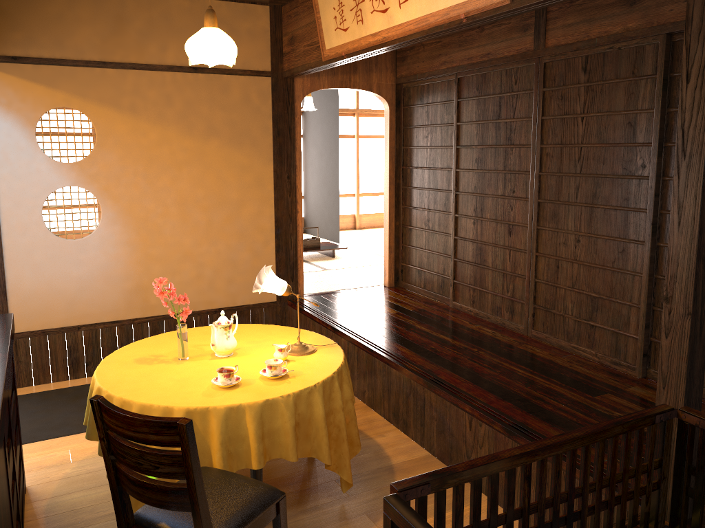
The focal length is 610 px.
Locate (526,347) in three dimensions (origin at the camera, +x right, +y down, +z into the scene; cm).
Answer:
(122, 71, 427)

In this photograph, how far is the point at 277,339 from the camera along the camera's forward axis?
363 cm

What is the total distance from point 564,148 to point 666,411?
2.41m

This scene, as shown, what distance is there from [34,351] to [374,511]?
3.10 meters

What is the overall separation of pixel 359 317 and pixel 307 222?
5197mm

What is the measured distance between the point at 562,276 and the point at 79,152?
13.2 metres

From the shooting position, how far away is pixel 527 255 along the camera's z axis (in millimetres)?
4468

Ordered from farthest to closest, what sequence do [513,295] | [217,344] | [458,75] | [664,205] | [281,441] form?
[458,75] → [513,295] → [664,205] → [217,344] → [281,441]

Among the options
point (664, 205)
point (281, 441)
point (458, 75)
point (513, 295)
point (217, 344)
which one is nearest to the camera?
point (281, 441)

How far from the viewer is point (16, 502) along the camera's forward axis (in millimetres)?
2627

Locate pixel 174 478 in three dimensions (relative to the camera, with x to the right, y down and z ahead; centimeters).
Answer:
(-59, 77, 203)

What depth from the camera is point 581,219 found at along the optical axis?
13.2 ft

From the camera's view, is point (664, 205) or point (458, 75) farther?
point (458, 75)

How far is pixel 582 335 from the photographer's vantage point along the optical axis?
13.4 feet

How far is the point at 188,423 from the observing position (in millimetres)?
1940

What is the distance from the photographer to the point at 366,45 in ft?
13.0

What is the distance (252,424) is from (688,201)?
77.2 inches

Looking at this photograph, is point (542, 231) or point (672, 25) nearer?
point (672, 25)

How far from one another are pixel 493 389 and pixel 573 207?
54.6 inches

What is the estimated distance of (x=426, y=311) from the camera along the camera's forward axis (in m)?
5.24

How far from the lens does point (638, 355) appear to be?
3684mm

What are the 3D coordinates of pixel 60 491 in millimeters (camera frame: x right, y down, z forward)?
(-1565, 1320, 3276)
